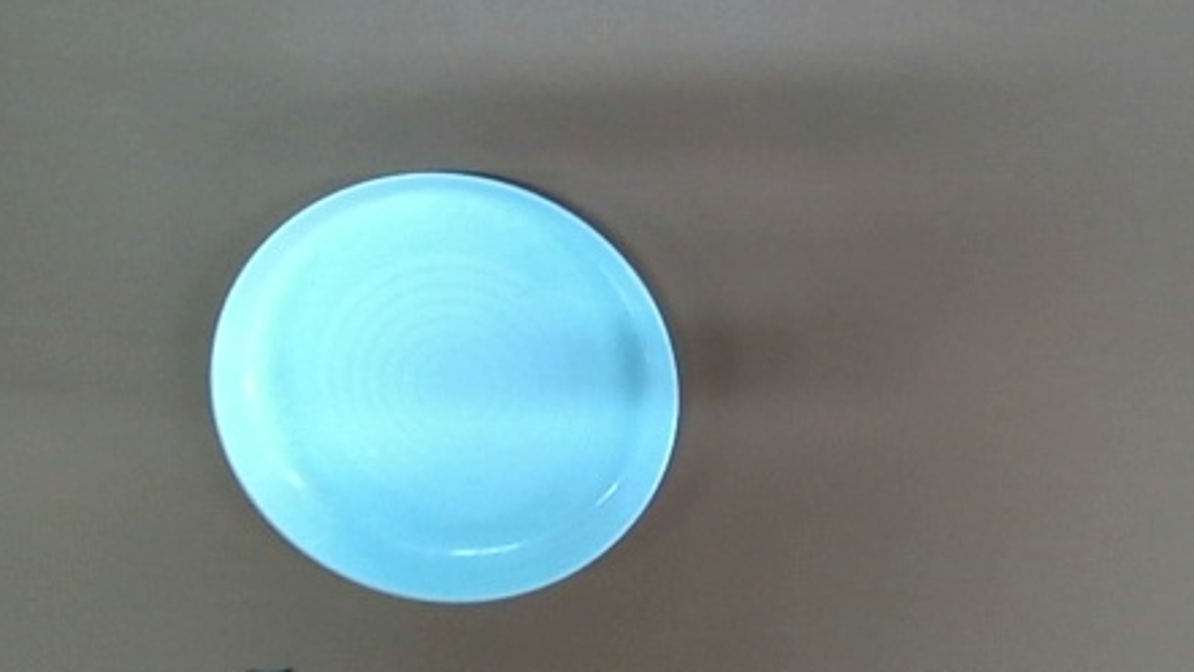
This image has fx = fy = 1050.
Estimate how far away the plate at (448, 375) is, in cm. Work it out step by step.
Actual span ≈ 18.8 cm
Opposite edges: (212, 387), (678, 387)
Span in pixels = 678 - 212 = 466 px
Depth = focal length · actual span / span in pixels = 1050 · 18.8 / 466 = 42.4 cm
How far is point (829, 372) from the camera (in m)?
0.44
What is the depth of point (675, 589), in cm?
47.2
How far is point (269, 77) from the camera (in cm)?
39.4
